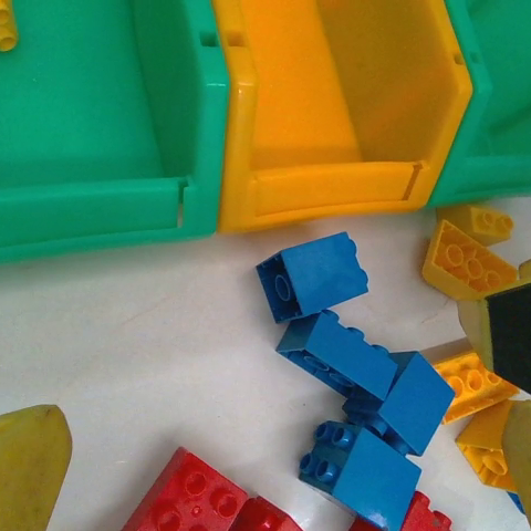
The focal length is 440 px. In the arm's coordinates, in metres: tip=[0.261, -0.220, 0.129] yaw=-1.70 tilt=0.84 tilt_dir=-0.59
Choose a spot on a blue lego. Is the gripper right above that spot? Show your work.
Blue lego: pixel (315, 276)
Going straight down, the gripper lands at: (174, 410)
Gap right in the picture ≈ 0.054 m
Gap up in the picture ≈ 0.058 m
Picture right, in the arm's axes = (cos(yaw), sin(yaw)) = (cos(-1.70), sin(-1.70)) = (-0.129, -0.992)
Picture up, in the arm's axes = (-sin(yaw), cos(yaw)) = (0.992, -0.129)
Move = gap right · picture right + gap up · picture up = 0.054 · (-0.129, -0.992) + 0.058 · (0.992, -0.129) = (0.051, -0.061) m
New position = tip + move = (0.261, -0.220) + (0.051, -0.061) = (0.312, -0.281) m
Distance to move = √(0.051² + (-0.061)²) = 0.080 m
Lined up (within 0.02 m)? 0.080 ≥ 0.02, so no
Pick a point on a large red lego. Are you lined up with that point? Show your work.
Large red lego: pixel (190, 498)
Going straight down, the gripper lands at: (174, 410)
Gap right in the picture ≈ 0.004 m
Gap up in the picture ≈ -0.032 m
Picture right, in the arm's axes = (cos(yaw), sin(yaw)) = (cos(-1.70), sin(-1.70)) = (-0.129, -0.992)
Picture up, in the arm's axes = (-sin(yaw), cos(yaw)) = (0.992, -0.129)
Move = gap right · picture right + gap up · picture up = 0.004 · (-0.129, -0.992) + (-0.032) · (0.992, -0.129) = (-0.032, 0.000) m
New position = tip + move = (0.261, -0.220) + (-0.032, 0.000) = (0.229, -0.220) m
Distance to move = √((-0.032)² + 0.000²) = 0.032 m
Lined up (within 0.02 m)? 0.032 ≥ 0.02, so no
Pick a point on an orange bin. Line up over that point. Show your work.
Orange bin: pixel (352, 89)
Going straight down, the gripper lands at: (174, 410)
Gap right in the picture ≈ 0.092 m
Gap up in the picture ≈ 0.182 m
Picture right, in the arm's axes = (cos(yaw), sin(yaw)) = (cos(-1.70), sin(-1.70)) = (-0.129, -0.992)
Picture up, in the arm's axes = (-sin(yaw), cos(yaw)) = (0.992, -0.129)
Move = gap right · picture right + gap up · picture up = 0.092 · (-0.129, -0.992) + 0.182 · (0.992, -0.129) = (0.169, -0.115) m
New position = tip + move = (0.261, -0.220) + (0.169, -0.115) = (0.430, -0.335) m
Distance to move = √(0.169² + (-0.115)²) = 0.204 m
Lined up before the move (within 0.02 m)? 0.204 ≥ 0.02, so no
